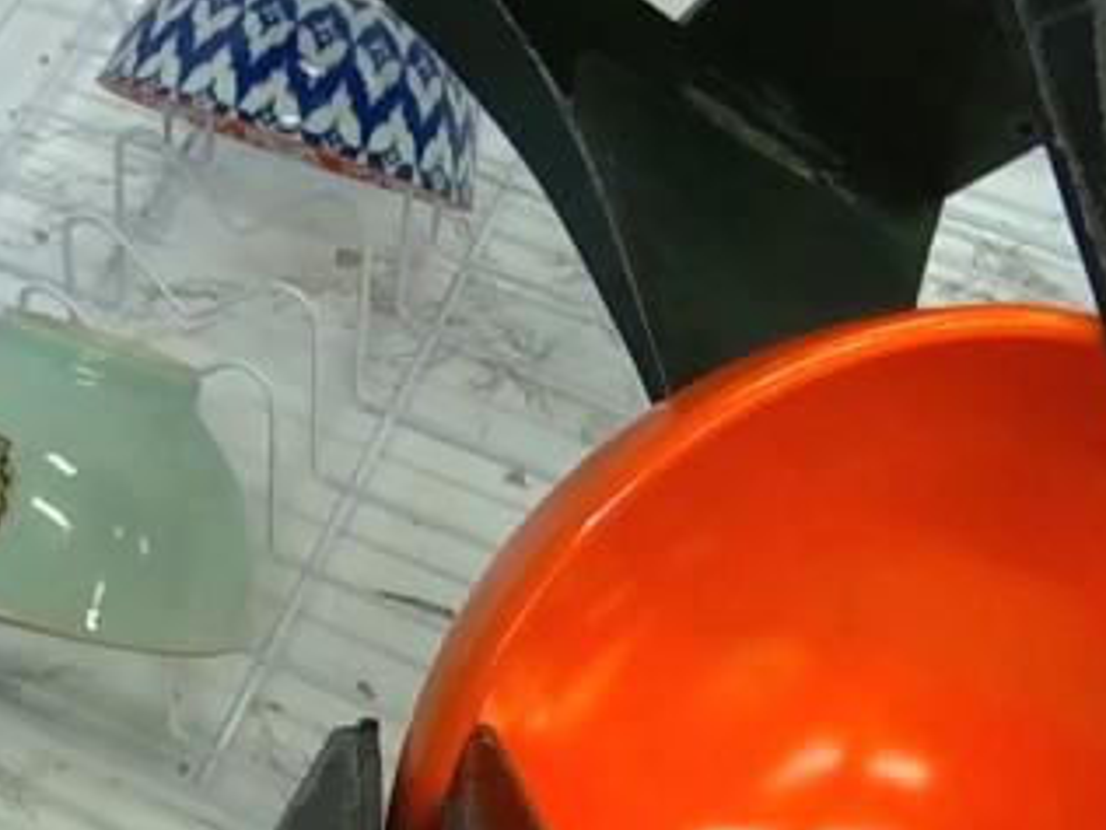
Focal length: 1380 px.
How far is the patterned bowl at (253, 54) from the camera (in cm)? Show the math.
Actual size ~ 9.6 cm
Edge pixels: (142, 11), (475, 131)
Apparent size = sqrt((475 - 142)**2 + (131 - 11)**2) = 354 px
Distance from the camera = focal length * actual size / apparent size = 1380 * 9.6 / 354 = 37.4 cm
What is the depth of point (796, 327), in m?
0.196
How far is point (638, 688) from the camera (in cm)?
16.9
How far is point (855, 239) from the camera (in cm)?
20.4
